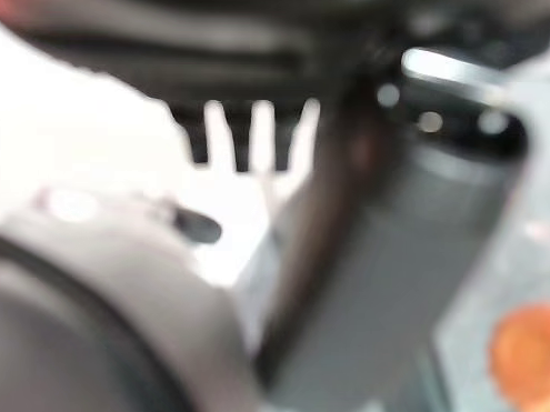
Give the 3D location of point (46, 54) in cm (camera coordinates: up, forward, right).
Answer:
(2.3, 5.1, -3.5)

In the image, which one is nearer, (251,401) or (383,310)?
(383,310)

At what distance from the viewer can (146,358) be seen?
0.072 metres

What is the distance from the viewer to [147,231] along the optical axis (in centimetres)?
13.1

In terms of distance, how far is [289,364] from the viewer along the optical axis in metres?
0.085

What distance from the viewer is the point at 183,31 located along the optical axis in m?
0.045

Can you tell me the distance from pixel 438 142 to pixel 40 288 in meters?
0.081

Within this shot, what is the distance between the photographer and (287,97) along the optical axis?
0.064 meters

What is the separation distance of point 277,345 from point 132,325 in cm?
3.5

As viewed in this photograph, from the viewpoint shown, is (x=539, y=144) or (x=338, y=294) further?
(x=539, y=144)

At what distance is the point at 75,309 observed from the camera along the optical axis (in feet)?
0.236

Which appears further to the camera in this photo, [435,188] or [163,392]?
[163,392]

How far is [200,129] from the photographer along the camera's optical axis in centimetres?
13.4

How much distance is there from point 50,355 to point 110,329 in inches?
0.48

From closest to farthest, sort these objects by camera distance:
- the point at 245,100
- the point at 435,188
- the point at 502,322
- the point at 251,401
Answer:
1. the point at 435,188
2. the point at 245,100
3. the point at 251,401
4. the point at 502,322

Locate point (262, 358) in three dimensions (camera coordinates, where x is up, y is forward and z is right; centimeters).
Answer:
(-4.2, 9.3, -0.3)

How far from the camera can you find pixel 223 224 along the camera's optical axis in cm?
58.0

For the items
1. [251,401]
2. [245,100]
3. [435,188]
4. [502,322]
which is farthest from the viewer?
[502,322]

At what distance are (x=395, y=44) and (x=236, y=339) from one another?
3.41 inches

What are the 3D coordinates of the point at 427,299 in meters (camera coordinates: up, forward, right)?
(-0.017, 0.061, 0.027)

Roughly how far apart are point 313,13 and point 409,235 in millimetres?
34

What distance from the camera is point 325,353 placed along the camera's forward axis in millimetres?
77
